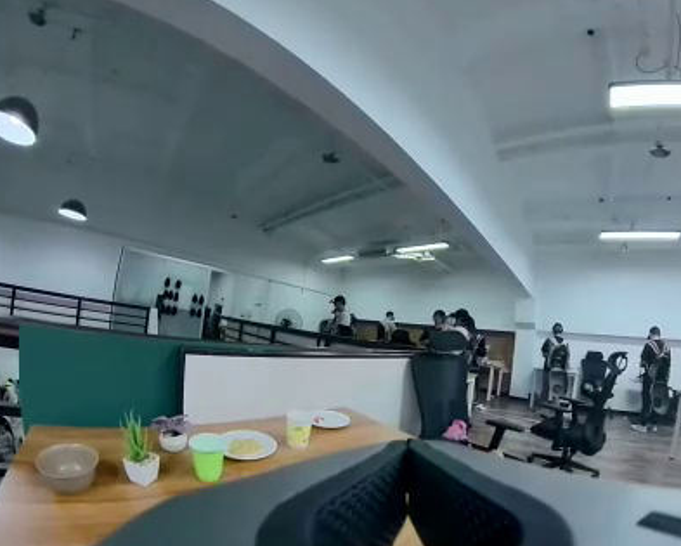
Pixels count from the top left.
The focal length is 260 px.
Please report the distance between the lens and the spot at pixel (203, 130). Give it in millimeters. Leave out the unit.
3098
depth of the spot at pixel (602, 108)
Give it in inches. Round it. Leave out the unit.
61
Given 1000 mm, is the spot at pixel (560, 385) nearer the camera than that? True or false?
False
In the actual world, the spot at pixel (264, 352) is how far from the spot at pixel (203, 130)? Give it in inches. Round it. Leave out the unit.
134
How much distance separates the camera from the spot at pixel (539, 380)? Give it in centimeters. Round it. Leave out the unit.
314
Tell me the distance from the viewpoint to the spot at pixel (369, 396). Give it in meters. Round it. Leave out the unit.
1.02
